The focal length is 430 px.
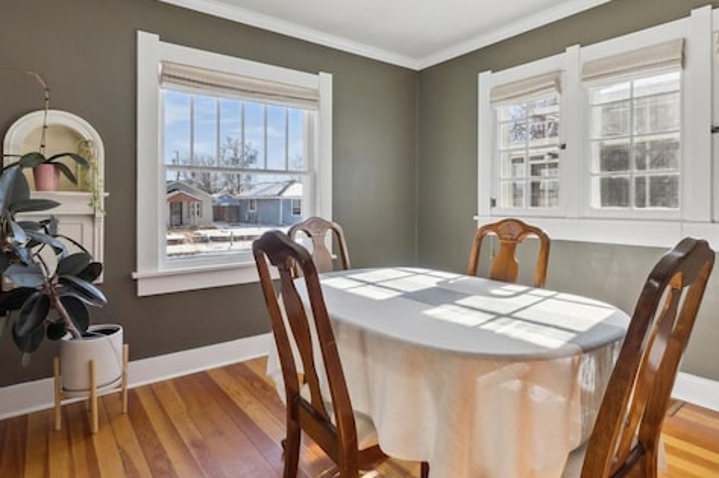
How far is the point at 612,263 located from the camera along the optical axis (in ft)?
9.34

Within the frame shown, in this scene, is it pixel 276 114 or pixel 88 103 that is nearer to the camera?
pixel 88 103

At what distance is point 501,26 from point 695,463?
119 inches

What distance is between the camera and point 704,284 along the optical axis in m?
1.06

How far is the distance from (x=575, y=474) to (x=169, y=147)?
287 cm

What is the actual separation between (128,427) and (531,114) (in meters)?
3.31

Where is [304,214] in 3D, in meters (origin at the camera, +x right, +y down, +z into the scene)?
(-0.45, -0.21, 3.61)

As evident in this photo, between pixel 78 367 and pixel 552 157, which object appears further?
pixel 552 157

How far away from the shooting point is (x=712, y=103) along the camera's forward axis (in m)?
2.32

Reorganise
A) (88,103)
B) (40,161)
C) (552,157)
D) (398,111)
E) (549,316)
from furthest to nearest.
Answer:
(398,111)
(552,157)
(88,103)
(40,161)
(549,316)

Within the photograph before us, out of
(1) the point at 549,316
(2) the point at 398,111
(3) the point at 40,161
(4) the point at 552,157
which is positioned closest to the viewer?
(1) the point at 549,316

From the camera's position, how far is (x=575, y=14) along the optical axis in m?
2.89

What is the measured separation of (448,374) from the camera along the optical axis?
1130 millimetres

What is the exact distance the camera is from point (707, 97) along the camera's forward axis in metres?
2.32

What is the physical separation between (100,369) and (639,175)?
10.8 ft

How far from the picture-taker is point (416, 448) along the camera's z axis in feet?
4.05

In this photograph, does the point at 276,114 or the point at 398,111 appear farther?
the point at 398,111

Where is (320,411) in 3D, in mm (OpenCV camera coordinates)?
(-123, 561, 1470)

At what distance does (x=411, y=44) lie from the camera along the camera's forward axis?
3.73 meters

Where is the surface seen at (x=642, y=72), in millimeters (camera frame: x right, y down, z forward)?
(1749, -1032, 2547)

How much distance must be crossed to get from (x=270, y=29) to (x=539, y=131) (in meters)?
2.19

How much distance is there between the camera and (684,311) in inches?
43.5

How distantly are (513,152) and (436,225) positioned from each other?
1.02 m
